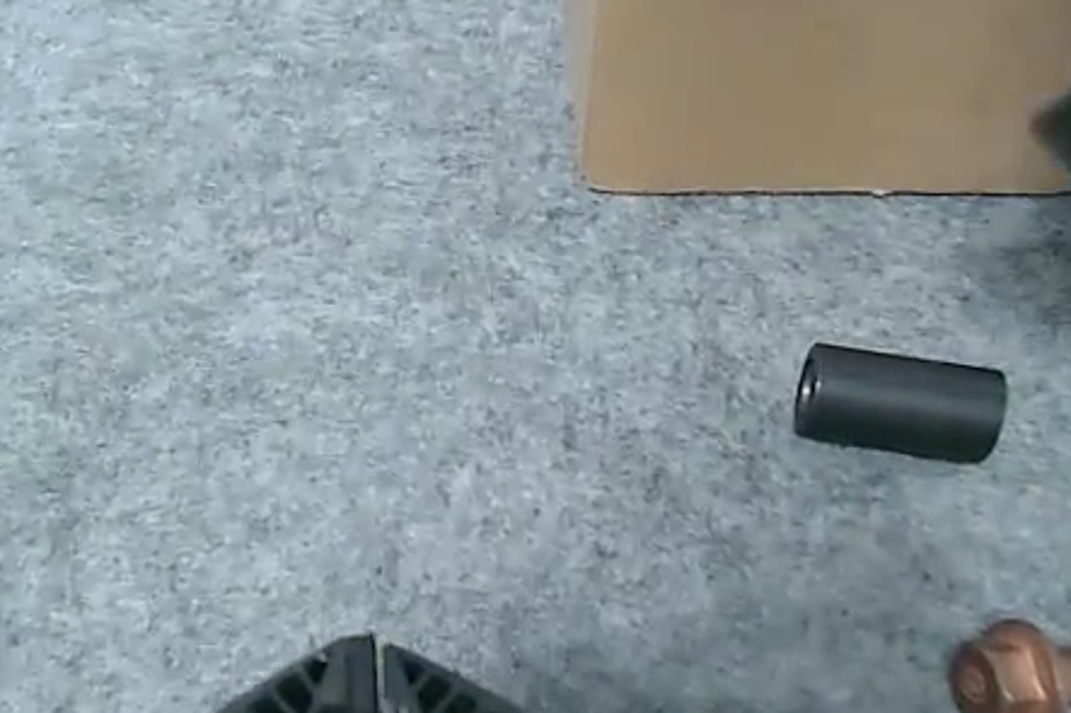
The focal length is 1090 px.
What does the loose sleeve seen at <900, 402> measure across?
Around 1.9 cm, I'd say.
distance camera the cardboard box seen at <811, 68>
The cardboard box seen at <811, 68> sits about 22.5 cm away.
